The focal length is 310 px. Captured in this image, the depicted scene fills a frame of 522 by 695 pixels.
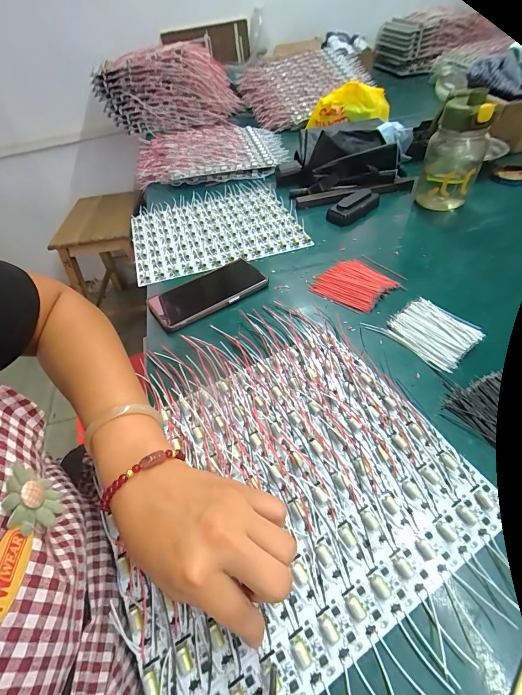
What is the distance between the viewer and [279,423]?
307 mm

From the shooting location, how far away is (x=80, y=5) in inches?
37.11

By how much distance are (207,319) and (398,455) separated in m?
0.270

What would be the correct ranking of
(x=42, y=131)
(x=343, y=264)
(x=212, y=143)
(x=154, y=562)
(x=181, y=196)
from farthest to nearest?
(x=42, y=131) > (x=212, y=143) > (x=181, y=196) > (x=343, y=264) > (x=154, y=562)

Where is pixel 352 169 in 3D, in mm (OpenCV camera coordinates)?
(174, -341, 594)

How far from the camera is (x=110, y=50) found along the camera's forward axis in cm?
95.0

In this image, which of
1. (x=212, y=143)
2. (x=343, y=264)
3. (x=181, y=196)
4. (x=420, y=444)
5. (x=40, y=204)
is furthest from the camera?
(x=40, y=204)

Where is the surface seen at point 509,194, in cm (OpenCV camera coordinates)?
(42.3, -26.1, 52.9)

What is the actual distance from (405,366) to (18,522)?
34.9cm

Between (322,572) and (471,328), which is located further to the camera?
(471,328)

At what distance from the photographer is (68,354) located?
284 millimetres

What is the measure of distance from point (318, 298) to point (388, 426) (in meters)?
0.199

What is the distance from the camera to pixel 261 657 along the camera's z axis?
0.203 meters

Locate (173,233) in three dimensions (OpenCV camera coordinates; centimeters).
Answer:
(-16.2, -21.2, 57.5)

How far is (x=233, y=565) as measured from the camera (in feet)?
0.587

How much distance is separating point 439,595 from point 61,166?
1581mm

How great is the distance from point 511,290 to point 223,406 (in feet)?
1.531

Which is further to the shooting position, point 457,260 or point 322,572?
point 457,260

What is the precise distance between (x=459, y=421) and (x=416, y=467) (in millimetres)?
68

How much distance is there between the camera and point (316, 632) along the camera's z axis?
0.210 meters

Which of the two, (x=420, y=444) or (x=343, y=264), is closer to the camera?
(x=420, y=444)

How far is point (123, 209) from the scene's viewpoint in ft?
3.730

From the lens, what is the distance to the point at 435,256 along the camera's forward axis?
0.512m
